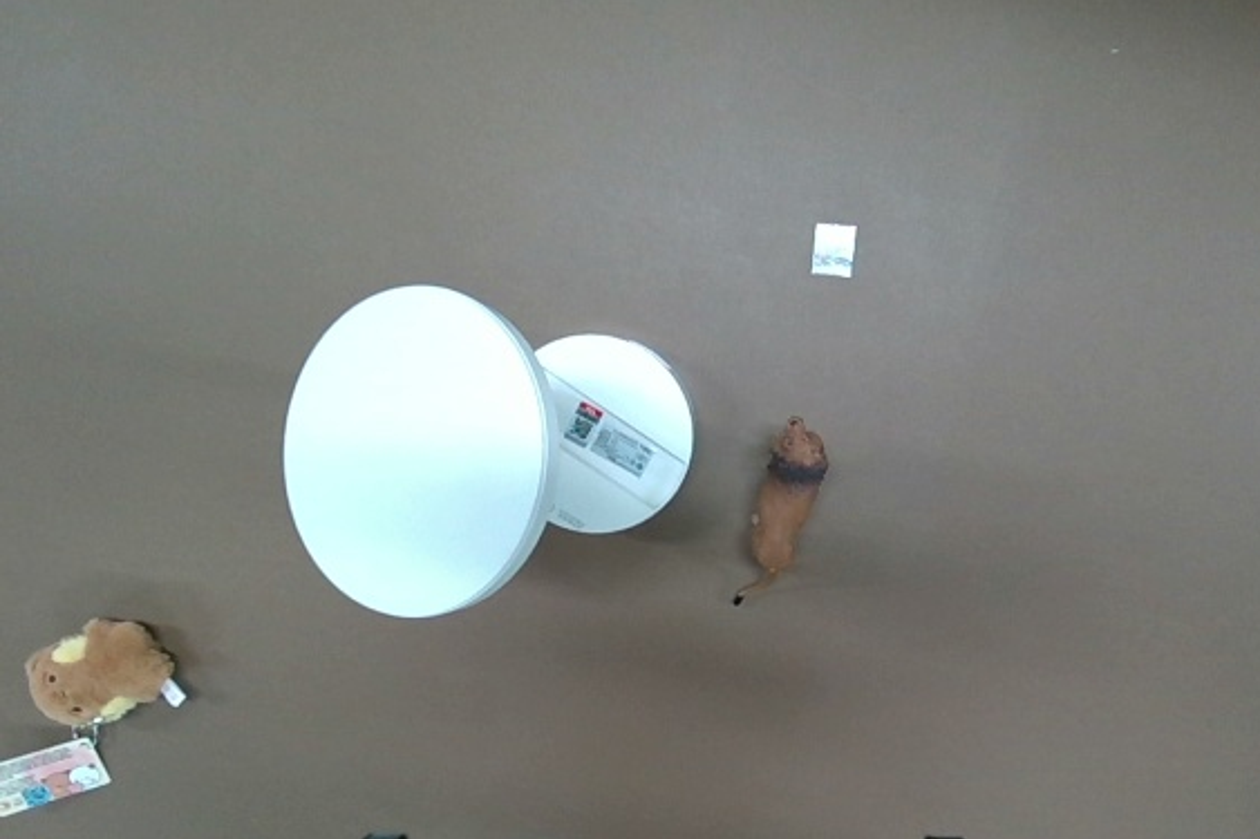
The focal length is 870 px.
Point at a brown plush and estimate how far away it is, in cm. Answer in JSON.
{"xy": [106, 670], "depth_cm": 55.4}
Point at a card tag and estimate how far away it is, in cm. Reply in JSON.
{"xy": [68, 770], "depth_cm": 59.7}
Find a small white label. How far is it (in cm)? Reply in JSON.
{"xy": [833, 251], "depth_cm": 52.1}
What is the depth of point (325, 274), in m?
0.527
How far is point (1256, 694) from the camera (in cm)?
57.4
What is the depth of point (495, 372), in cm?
28.8
